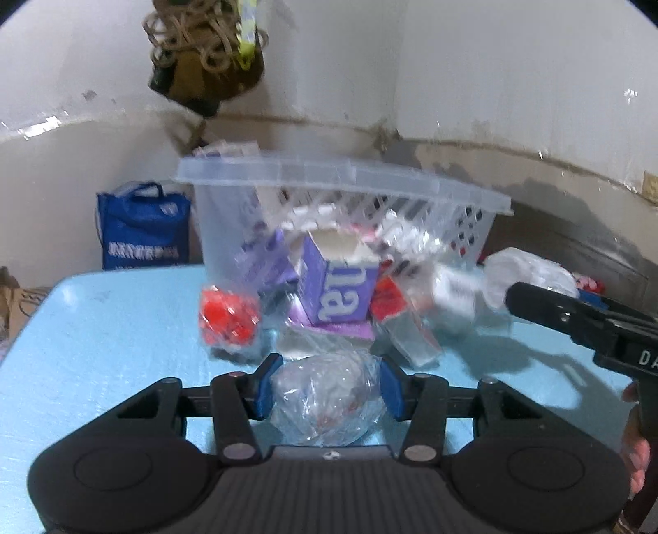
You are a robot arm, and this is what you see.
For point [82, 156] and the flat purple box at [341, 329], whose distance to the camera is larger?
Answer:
Point [82, 156] sits farther back.
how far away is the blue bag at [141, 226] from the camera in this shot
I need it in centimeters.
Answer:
Its depth is about 63.7 centimetres.
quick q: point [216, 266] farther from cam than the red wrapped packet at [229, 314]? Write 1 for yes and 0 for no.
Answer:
1
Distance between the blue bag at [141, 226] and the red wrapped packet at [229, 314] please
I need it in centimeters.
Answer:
Approximately 62.7 centimetres.
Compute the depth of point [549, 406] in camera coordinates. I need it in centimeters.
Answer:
That's 17.4 centimetres.
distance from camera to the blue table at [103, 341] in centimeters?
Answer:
It's 19.3 centimetres away.
